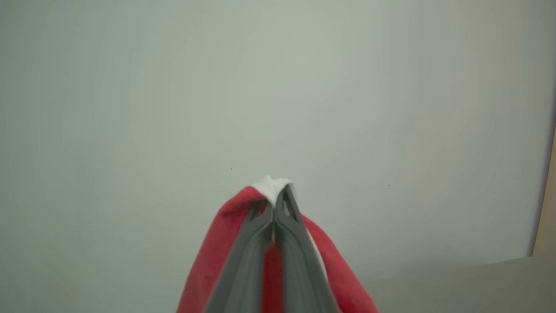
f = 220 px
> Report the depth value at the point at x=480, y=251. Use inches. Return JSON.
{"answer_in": 32.5}
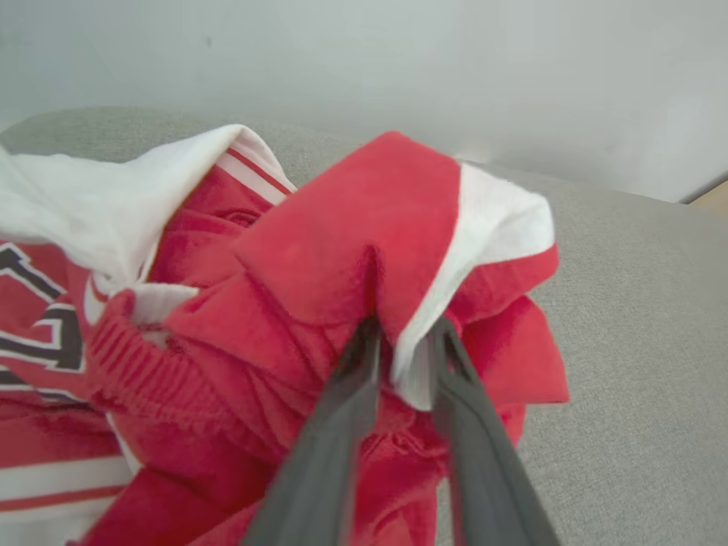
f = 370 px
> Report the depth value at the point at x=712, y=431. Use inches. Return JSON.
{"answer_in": 8.6}
